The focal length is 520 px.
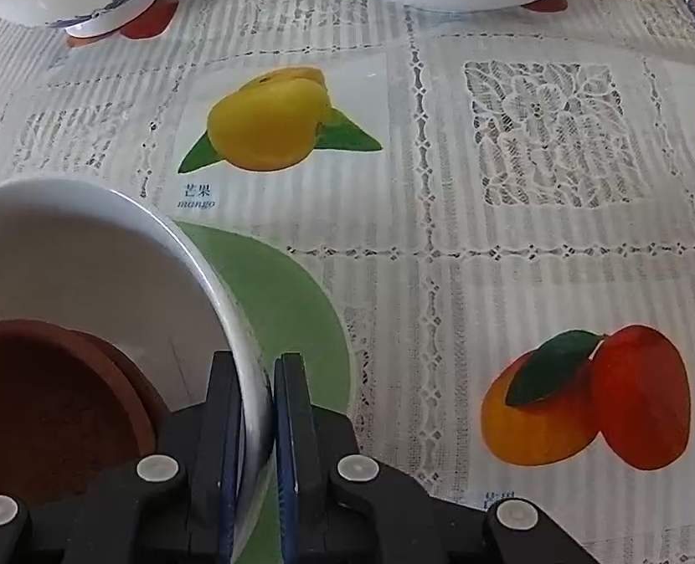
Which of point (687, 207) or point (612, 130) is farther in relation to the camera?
point (612, 130)

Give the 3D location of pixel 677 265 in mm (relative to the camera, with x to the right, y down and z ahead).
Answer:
(138, -3, 183)

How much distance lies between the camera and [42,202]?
12.4cm

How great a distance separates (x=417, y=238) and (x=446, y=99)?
0.07 m

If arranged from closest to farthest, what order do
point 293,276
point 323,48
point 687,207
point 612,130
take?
1. point 293,276
2. point 687,207
3. point 612,130
4. point 323,48

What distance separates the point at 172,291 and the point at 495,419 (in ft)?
0.37

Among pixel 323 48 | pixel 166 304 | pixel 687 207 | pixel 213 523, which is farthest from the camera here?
pixel 323 48

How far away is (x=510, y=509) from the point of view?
0.243ft

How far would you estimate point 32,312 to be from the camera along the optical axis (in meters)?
0.14

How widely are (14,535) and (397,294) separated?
0.15 metres

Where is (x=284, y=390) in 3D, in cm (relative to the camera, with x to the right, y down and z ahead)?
(-1.2, 2.2, 10.4)

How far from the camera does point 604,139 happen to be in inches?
8.34

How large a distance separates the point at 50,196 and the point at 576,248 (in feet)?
0.61

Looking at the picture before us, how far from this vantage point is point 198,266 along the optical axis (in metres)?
0.11

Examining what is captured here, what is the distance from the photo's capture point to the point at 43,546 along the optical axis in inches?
2.38

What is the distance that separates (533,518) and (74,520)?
0.07 m

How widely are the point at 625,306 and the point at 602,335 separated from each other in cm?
1.6

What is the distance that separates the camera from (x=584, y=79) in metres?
0.22

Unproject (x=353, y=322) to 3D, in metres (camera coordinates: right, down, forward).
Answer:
(0.002, 0.015, 0.187)

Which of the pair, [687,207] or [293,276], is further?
[687,207]

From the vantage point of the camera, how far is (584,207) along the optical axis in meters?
0.20

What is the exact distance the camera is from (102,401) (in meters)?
0.12

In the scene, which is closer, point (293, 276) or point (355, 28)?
point (293, 276)
